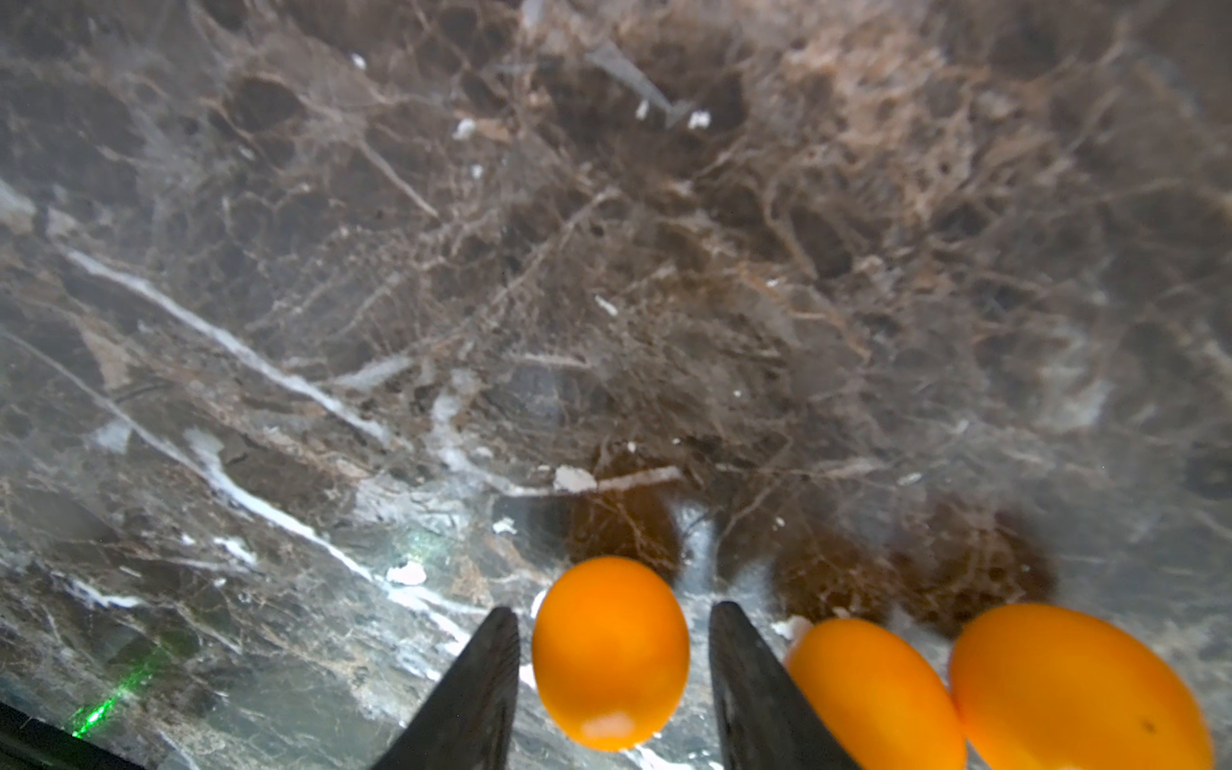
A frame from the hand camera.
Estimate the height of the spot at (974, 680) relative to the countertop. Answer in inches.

0.6

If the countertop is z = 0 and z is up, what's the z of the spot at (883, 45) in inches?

0.0

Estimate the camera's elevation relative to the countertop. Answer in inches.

3.2

